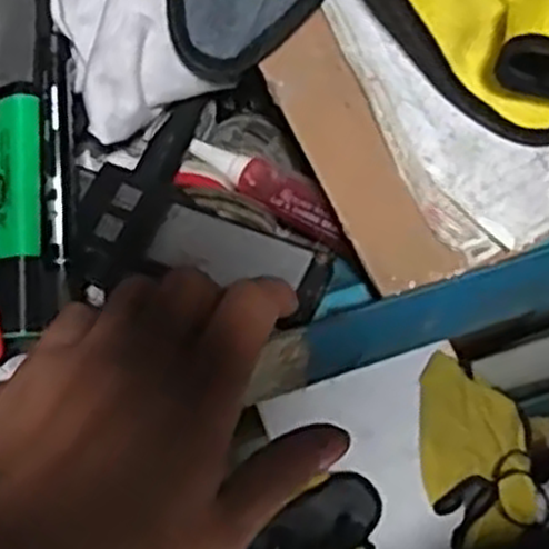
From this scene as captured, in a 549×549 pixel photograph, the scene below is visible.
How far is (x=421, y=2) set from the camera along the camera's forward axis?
37.7 centimetres

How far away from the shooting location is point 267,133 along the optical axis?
0.451m

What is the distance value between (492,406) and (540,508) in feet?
0.364

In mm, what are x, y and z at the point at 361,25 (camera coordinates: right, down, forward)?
(40, -115, 404)

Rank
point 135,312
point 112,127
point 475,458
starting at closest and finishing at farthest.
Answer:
point 135,312 < point 112,127 < point 475,458

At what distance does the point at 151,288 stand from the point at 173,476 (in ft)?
0.250

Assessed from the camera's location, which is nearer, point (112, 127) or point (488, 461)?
point (112, 127)

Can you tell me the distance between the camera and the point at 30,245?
1.240 feet

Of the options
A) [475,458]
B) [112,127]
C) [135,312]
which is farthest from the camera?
[475,458]

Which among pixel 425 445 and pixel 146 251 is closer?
pixel 146 251

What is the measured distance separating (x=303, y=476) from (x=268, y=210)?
0.482ft

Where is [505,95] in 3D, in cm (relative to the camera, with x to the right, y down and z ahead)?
(10.5, -8.3, 41.4)

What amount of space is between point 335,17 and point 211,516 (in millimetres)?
226

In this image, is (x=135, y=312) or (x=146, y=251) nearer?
(x=135, y=312)

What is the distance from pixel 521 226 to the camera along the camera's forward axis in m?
0.417

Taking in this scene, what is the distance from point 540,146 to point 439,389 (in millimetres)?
600

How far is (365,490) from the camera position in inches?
36.94

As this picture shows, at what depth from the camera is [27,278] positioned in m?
0.379

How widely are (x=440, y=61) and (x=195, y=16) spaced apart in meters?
0.112

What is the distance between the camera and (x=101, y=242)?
0.399m

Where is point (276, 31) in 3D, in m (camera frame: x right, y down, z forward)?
(0.001, -0.106, 0.380)

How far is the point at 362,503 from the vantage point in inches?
36.89

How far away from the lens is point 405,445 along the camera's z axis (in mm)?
969
